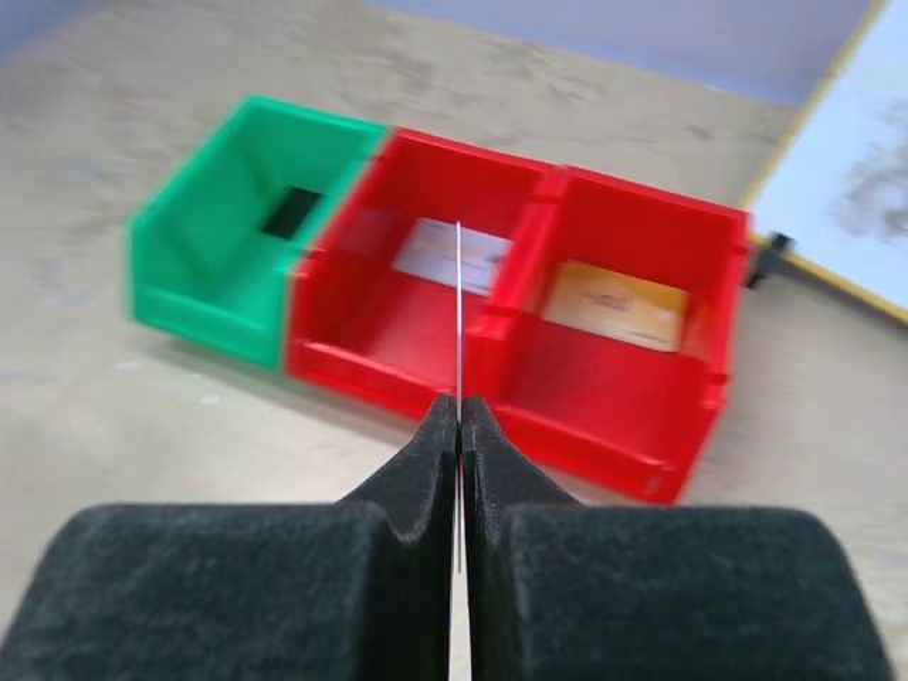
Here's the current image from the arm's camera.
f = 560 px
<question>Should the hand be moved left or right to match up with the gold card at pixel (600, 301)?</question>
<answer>Confirmed: right.</answer>
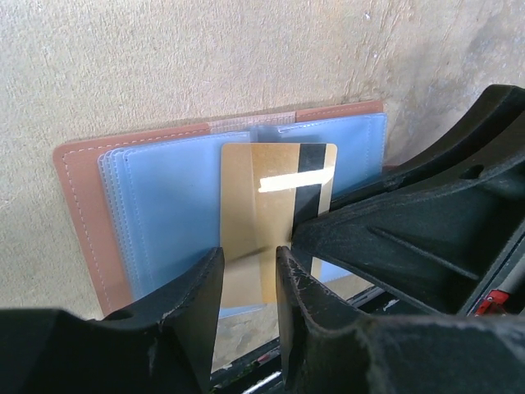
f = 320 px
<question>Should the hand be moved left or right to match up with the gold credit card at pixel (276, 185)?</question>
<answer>Confirmed: right.</answer>
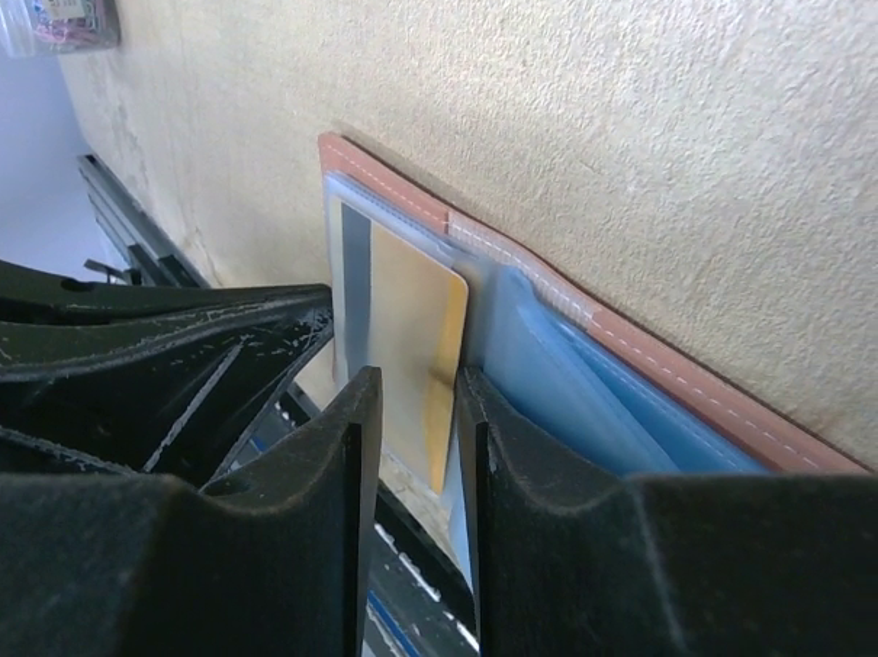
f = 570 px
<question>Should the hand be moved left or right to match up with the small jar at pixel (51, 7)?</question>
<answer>Confirmed: left.</answer>
